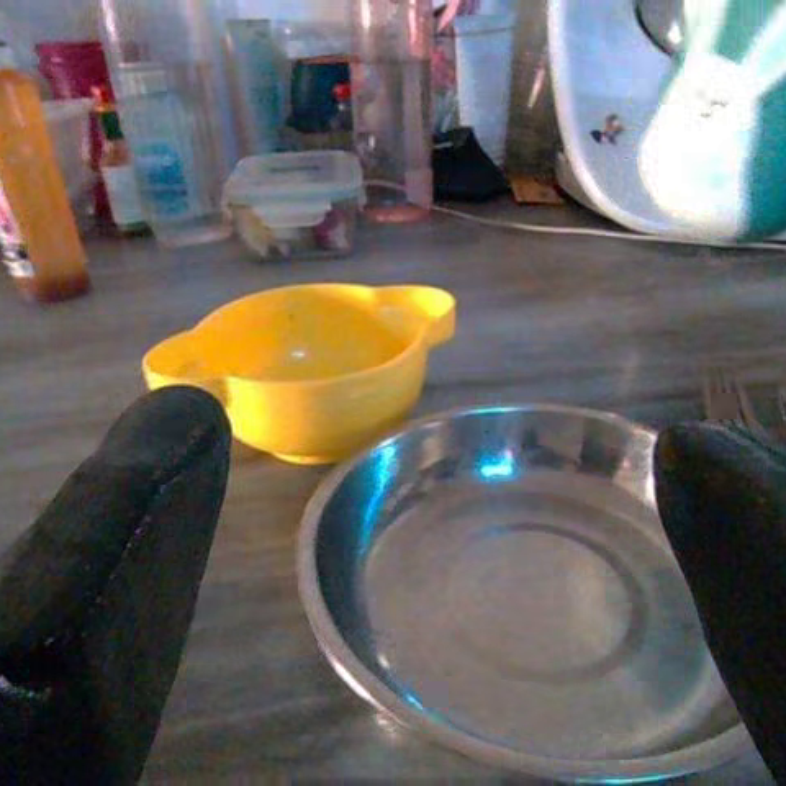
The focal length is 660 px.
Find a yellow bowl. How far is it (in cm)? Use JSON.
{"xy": [328, 393], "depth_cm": 25.1}
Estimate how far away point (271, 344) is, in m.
0.323
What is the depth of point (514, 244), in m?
0.539
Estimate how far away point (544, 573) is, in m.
0.229
